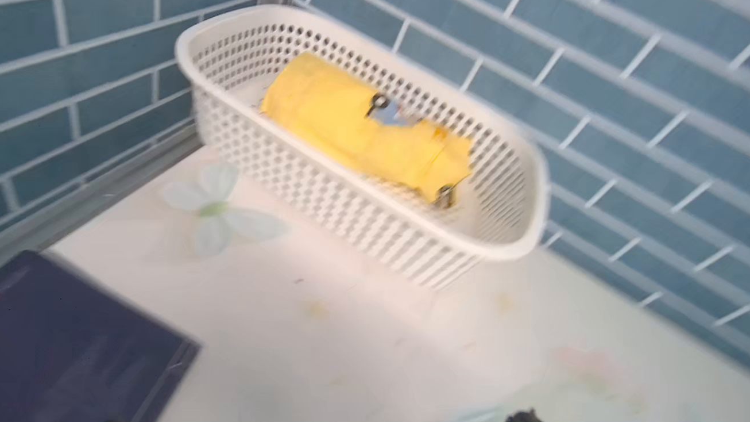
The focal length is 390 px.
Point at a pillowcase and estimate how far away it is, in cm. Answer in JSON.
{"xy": [362, 123], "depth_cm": 42.9}
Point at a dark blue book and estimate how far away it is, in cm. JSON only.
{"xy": [29, 356], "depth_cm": 22.6}
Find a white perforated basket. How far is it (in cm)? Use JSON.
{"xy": [534, 190], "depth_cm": 35.8}
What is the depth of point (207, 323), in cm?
27.7
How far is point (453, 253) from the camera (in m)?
0.298
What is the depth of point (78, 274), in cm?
27.6
